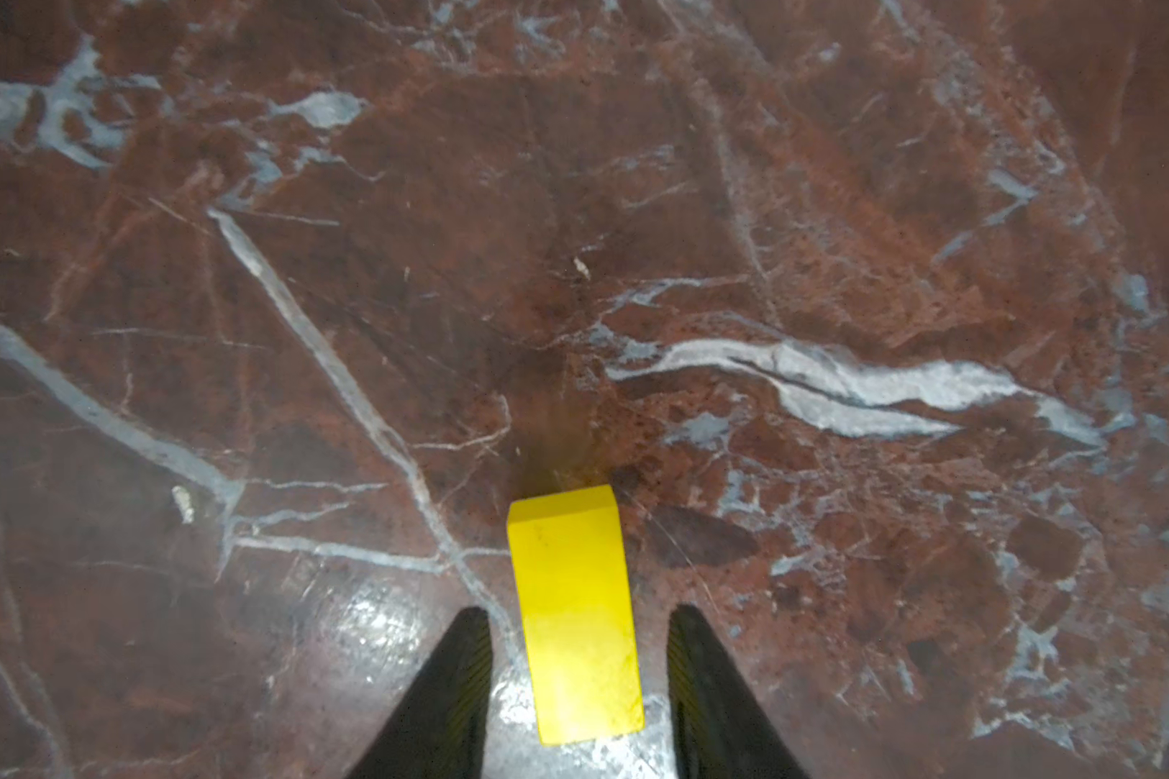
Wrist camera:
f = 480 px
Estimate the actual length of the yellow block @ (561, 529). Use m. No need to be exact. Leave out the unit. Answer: 0.05
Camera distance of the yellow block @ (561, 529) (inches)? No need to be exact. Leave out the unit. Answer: 4
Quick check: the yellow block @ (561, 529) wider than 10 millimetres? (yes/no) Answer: yes
